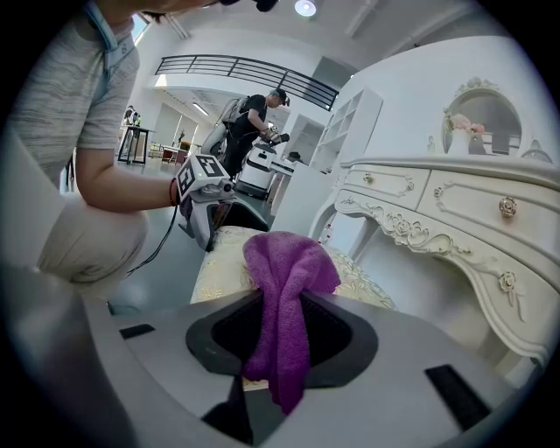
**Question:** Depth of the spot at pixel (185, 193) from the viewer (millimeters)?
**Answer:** 198

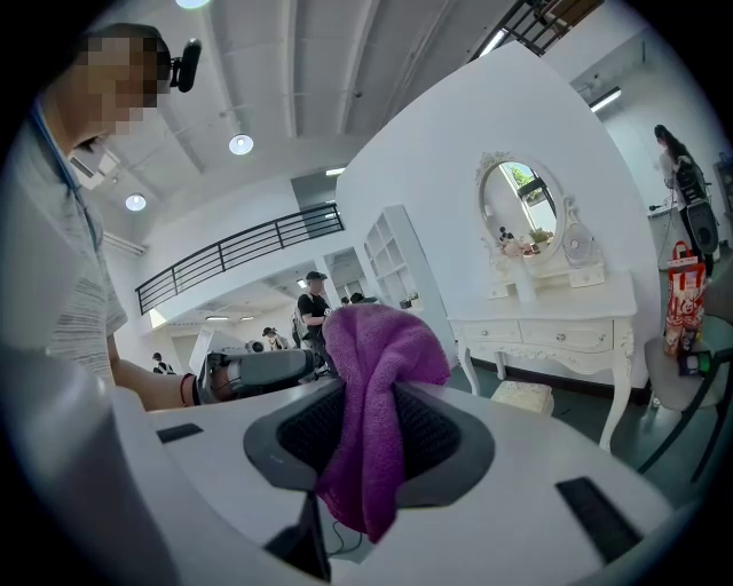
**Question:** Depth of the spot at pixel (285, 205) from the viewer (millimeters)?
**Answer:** 3792

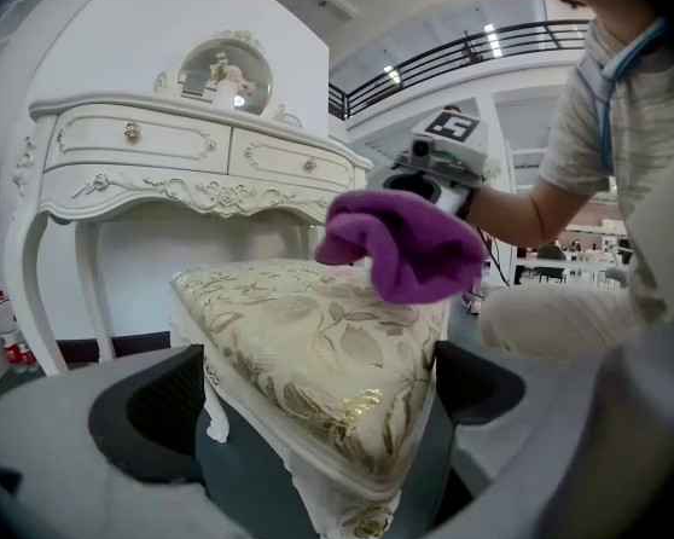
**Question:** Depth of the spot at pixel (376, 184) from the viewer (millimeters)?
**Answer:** 183

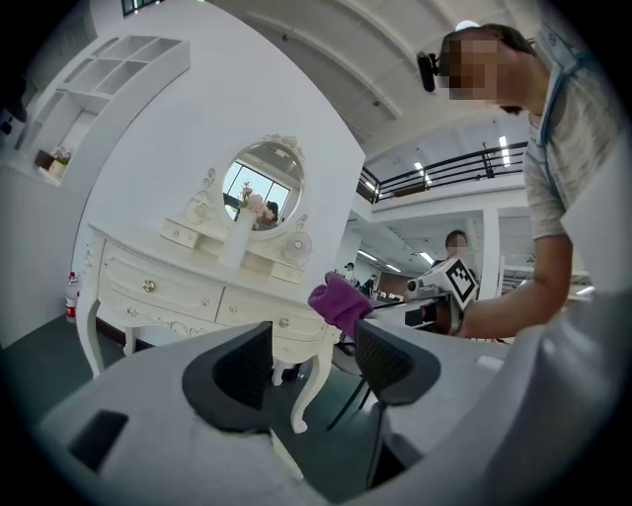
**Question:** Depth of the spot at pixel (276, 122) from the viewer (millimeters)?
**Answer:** 767

